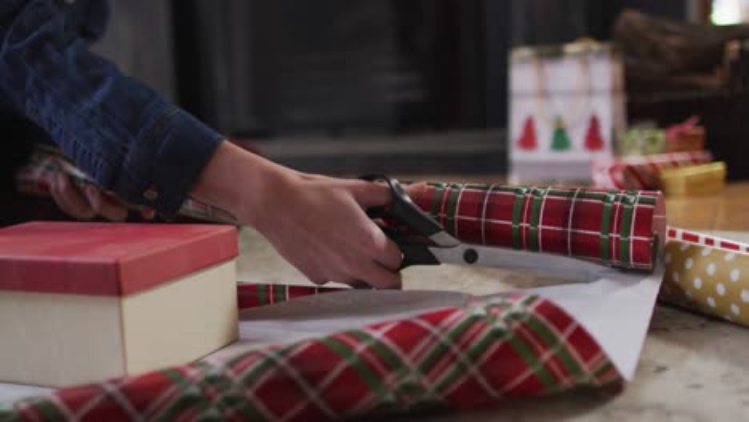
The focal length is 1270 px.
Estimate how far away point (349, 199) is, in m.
0.901
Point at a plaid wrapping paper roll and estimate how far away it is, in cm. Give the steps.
Pixel: (551, 219)
Endpoints: (413, 200), (663, 232)
Size in the image = sqrt((663 - 413)**2 + (232 - 200)**2) = 252 px
Actual size ~ 19.4 cm
Depth = focal length * actual size / size in the image = 1270 * 19.4 / 252 = 97.8 cm
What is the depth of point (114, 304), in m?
0.787
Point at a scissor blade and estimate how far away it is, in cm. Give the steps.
Pixel: (522, 262)
Endpoints: (429, 250), (615, 270)
Size in the image = sqrt((615 - 429)**2 + (270 - 250)**2) = 187 px
Actual size ~ 14.3 cm
Depth = focal length * actual size / size in the image = 1270 * 14.3 / 187 = 97.1 cm
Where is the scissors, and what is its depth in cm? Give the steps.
Pixel: (455, 251)
Endpoints: (368, 213), (618, 270)
Size in the image = sqrt((618 - 368)**2 + (270 - 213)**2) = 256 px
Actual size ~ 19.1 cm
Depth = focal length * actual size / size in the image = 1270 * 19.1 / 256 = 94.8 cm
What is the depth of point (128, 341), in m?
0.793
